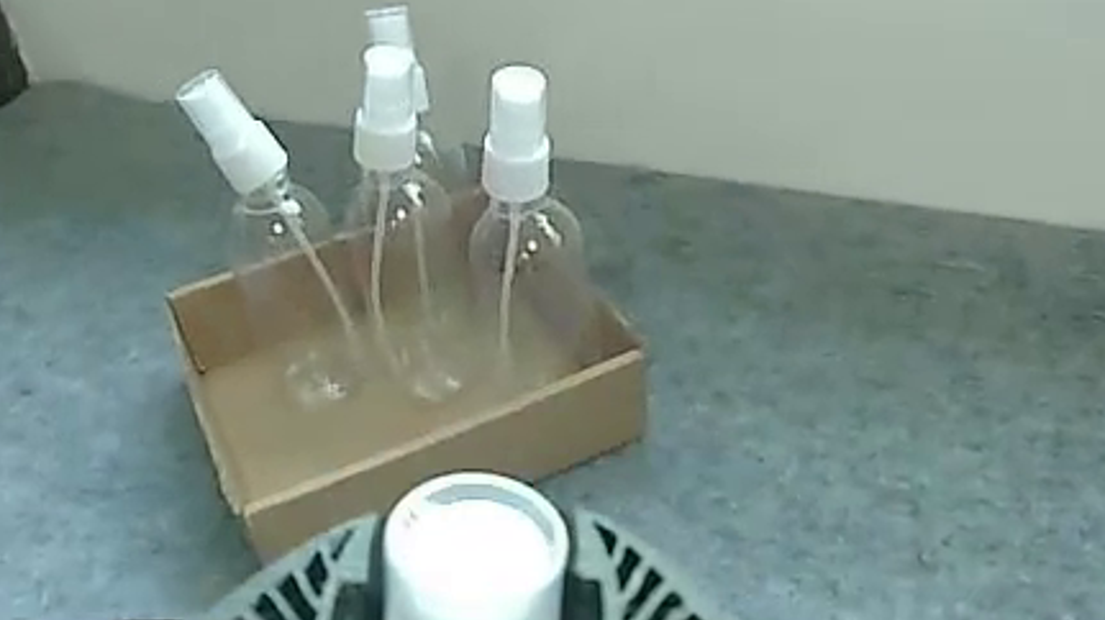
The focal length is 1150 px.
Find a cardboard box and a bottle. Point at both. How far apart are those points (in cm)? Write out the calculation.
Cardboard box: pixel (552, 416), depth ≈ 41.1 cm
Bottle: pixel (278, 224), depth ≈ 43.3 cm
Offset in the image plane ≈ 12.4 cm
Depth offset = 43.3 − 41.1 = 2.2 cm
Straight-line distance = √(offset in the image plane² + depth offset²) = √(12.4² + 2.2²) = 12.6 cm
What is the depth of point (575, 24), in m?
0.574
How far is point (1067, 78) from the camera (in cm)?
47.3
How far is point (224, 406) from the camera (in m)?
0.476
